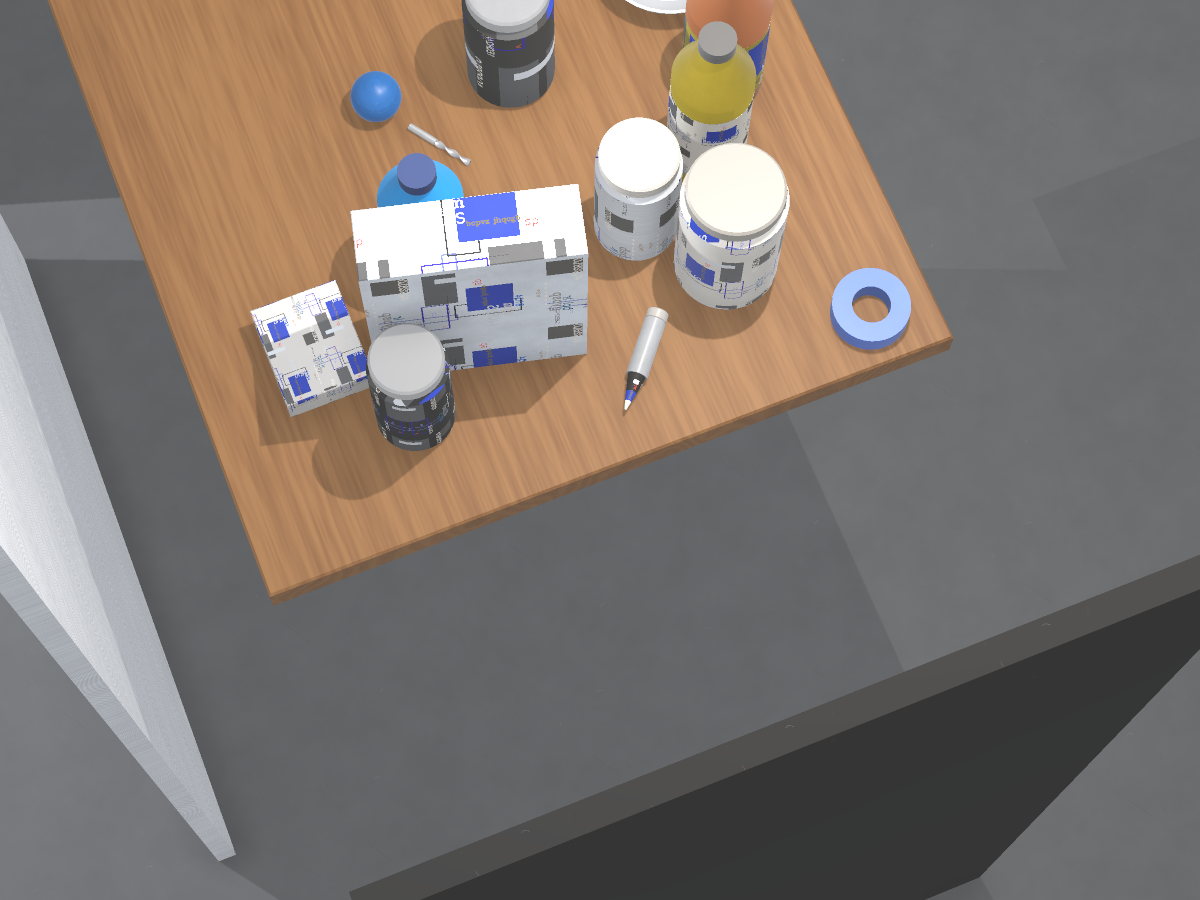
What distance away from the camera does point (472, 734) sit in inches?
109.74

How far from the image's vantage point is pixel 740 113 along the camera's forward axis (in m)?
1.976

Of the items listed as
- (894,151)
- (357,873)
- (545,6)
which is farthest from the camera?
(894,151)

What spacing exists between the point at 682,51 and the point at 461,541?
1012 mm

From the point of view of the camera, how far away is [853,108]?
304.3 cm

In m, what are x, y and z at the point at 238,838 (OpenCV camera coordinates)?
(-0.399, 0.429, 2.747)

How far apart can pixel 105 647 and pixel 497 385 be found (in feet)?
1.328

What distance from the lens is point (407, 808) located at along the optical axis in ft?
9.054

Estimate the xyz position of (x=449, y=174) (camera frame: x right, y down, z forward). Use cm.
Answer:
(-11.8, -21.6, 195.4)

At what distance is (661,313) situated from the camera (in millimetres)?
2032

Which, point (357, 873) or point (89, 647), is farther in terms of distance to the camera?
point (357, 873)

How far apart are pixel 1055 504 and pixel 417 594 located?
0.745 m

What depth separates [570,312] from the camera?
194.7cm

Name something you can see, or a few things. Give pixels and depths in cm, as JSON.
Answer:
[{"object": "ball", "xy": [375, 96], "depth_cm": 206.7}]

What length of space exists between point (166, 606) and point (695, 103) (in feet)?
3.732

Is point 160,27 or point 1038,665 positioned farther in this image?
point 160,27

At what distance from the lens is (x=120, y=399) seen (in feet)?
9.553

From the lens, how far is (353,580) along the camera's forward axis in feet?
9.330
